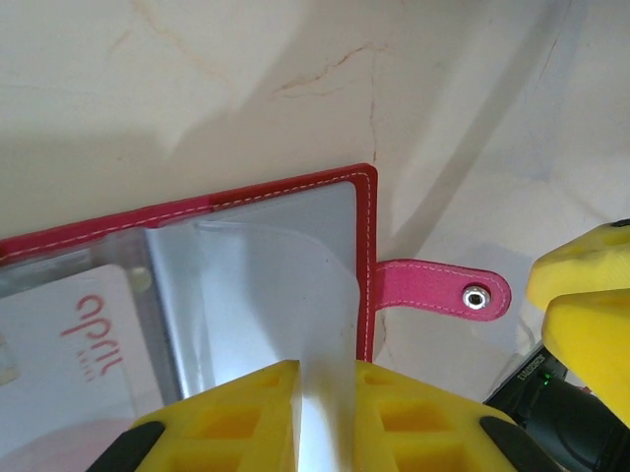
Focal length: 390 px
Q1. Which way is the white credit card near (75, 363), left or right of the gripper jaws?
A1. Left

